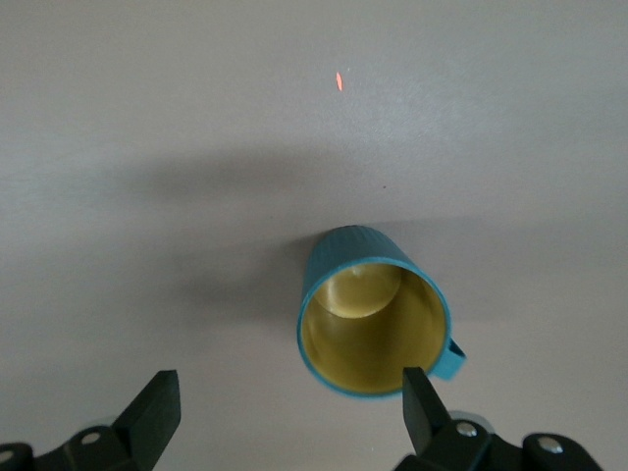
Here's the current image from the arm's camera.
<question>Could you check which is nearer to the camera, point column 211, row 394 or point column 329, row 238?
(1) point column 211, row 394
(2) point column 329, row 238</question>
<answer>2</answer>
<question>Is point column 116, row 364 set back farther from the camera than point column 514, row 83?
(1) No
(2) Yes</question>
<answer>2</answer>
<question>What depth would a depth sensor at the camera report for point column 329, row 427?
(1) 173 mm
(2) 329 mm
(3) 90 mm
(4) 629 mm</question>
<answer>2</answer>
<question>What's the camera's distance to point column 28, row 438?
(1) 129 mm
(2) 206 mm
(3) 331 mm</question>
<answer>3</answer>
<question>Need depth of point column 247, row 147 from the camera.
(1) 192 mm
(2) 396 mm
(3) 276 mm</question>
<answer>3</answer>
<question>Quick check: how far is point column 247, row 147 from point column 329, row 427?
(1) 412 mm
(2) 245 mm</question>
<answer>2</answer>
